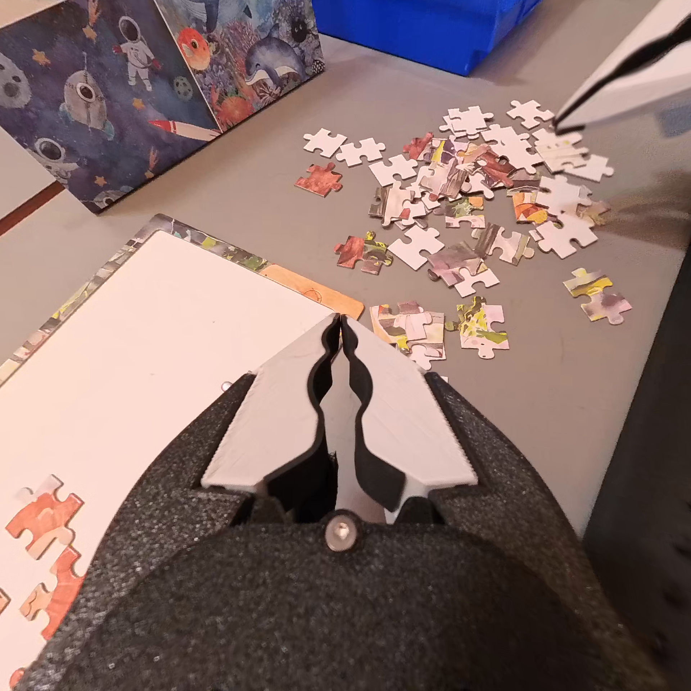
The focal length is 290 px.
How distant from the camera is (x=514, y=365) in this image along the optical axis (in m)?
0.190

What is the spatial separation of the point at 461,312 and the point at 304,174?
0.646ft

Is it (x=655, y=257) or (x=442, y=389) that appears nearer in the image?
(x=442, y=389)

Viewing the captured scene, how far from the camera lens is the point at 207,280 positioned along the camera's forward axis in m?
0.234

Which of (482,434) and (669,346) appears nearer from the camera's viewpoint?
(482,434)

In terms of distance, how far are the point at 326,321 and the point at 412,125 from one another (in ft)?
0.916

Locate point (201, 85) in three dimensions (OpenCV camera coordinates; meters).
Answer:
(-0.136, -0.245, 0.273)

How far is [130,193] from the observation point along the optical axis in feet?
0.921

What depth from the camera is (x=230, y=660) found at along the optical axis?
1.52 inches

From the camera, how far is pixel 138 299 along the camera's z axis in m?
0.231

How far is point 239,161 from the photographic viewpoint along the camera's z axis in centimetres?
28.8

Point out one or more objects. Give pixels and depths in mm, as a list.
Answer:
- puzzle tray [157, 299]: 230 mm
- grey table [243, 179]: 278 mm
- picture-printed box [112, 93]: 238 mm
- blue bin [430, 33]: 304 mm

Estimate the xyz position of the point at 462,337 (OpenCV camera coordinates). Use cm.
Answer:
(8.0, -0.6, 20.0)

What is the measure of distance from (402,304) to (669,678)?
0.208 meters

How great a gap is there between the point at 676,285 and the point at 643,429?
116 millimetres

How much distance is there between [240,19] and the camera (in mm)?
267

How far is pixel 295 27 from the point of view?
0.978 ft

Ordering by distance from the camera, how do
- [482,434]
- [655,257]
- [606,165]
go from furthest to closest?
[606,165]
[655,257]
[482,434]
